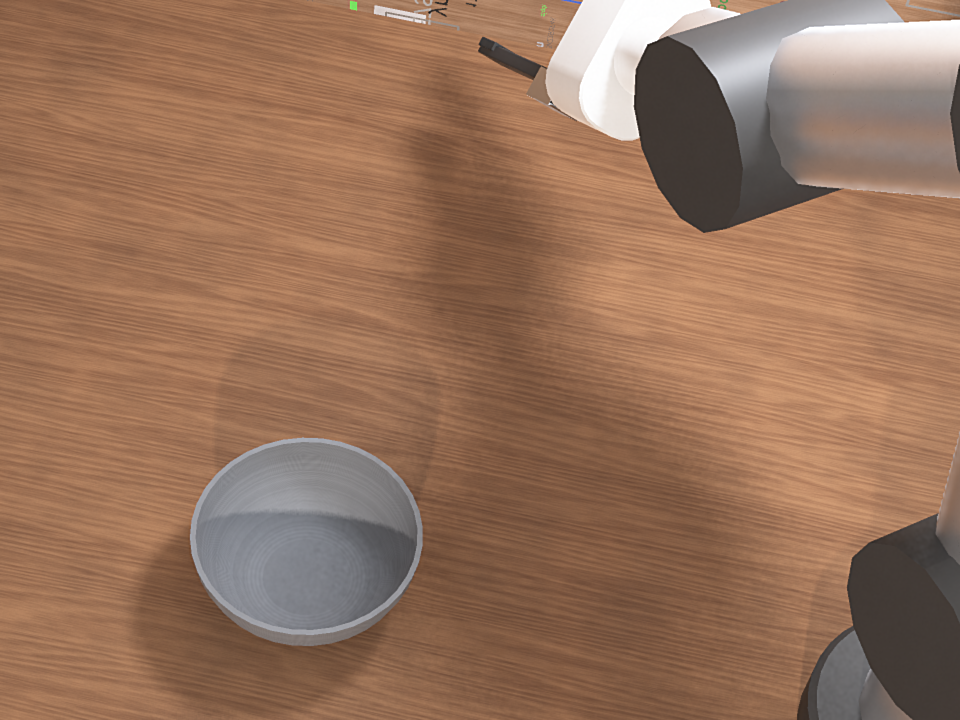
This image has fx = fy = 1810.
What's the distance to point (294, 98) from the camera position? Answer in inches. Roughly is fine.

50

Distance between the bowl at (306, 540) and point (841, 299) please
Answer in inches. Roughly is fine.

16

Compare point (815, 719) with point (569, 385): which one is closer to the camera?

point (815, 719)

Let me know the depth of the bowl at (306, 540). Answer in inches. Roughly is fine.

41

